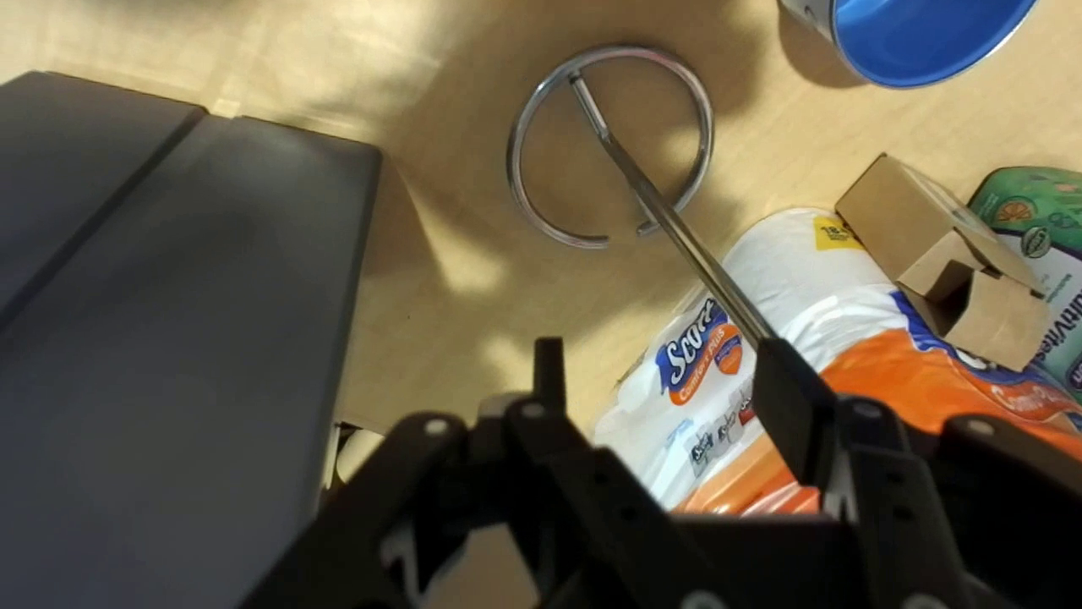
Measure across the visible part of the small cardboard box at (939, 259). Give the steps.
Actual size ~ 14.7 cm
Opposite edges: (857, 182), (1035, 350)
Size in pixels = sqrt((1035 - 857)**2 + (350 - 182)**2) = 245 px
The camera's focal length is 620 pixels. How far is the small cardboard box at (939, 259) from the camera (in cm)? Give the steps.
Depth = focal length * actual size / size in pixels = 620 * 14.7 / 245 = 37.2 cm
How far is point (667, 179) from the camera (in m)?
0.422
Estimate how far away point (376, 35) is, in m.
0.349
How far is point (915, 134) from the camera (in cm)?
41.4
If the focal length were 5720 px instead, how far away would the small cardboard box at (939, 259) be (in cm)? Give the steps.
Depth = focal length * actual size / size in pixels = 5720 * 14.7 / 245 = 343.2 cm
